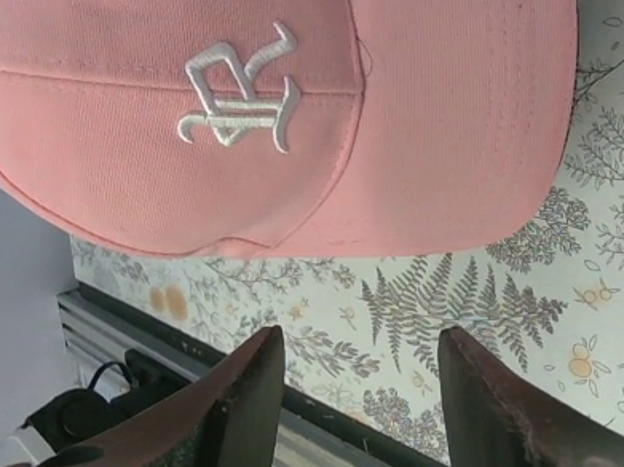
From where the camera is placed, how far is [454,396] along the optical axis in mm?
118

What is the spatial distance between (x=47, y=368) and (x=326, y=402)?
1.850 ft

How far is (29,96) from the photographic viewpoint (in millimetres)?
209

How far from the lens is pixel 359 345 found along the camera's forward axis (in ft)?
1.55

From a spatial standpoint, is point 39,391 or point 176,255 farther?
point 39,391

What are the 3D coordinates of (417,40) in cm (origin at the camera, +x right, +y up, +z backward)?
(3.9, 7.0, -22.7)

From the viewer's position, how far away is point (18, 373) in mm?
892

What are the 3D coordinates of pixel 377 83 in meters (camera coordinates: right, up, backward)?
(0.025, 0.056, -0.234)

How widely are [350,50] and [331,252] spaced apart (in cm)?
10.3

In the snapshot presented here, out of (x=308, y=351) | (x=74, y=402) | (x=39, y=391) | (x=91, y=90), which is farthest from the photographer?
(x=39, y=391)

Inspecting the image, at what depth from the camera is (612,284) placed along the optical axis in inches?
12.51

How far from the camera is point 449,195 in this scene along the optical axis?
0.820ft

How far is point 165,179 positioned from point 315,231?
8.2 centimetres

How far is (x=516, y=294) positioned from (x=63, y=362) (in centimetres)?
76.5

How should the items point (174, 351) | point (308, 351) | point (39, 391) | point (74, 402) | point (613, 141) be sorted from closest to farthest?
point (613, 141), point (308, 351), point (74, 402), point (174, 351), point (39, 391)

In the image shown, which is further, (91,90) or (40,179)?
(40,179)

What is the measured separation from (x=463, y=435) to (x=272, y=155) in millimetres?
148

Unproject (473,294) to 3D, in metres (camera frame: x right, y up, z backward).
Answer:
(0.101, -0.038, -0.385)

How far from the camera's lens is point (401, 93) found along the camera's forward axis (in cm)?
23.3

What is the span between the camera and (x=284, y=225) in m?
0.28

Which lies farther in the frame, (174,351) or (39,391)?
(39,391)

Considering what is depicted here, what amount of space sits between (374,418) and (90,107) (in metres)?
0.35

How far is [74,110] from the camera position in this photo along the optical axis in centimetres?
20.8
